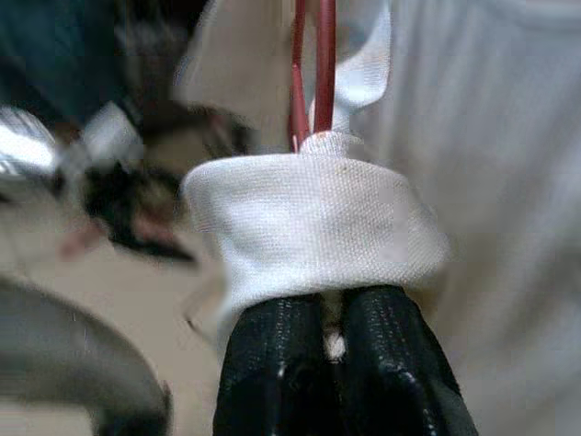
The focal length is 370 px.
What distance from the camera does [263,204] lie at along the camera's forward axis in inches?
2.88

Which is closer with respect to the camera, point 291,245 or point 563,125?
point 291,245

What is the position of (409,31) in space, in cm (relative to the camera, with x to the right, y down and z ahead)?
(12.2, -19.2, 37.7)

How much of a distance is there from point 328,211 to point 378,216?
0.012m

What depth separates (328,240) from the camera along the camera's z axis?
6.9 centimetres

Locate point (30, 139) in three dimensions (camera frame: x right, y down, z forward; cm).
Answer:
(-22.0, -6.6, 30.9)

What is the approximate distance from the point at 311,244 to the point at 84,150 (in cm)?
31.6

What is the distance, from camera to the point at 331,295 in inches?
2.78

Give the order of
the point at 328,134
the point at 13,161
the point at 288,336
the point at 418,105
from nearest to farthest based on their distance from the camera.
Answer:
the point at 288,336 < the point at 328,134 < the point at 13,161 < the point at 418,105

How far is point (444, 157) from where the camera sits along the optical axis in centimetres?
41.9

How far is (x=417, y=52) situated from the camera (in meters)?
0.382

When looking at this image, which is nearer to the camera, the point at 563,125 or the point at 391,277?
the point at 391,277

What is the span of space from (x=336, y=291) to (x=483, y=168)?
0.391m

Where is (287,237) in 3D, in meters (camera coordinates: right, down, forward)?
(-0.001, 0.004, 0.070)

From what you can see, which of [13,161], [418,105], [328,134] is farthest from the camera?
[418,105]

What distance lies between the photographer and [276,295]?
0.220ft

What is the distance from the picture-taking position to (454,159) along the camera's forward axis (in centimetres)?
41.3

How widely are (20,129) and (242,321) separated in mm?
337

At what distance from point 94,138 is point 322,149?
30.0 cm

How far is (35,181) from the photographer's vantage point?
31.2cm

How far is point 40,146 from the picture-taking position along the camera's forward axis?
311 mm

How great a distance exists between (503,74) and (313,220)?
0.372m

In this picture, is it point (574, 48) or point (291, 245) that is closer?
point (291, 245)
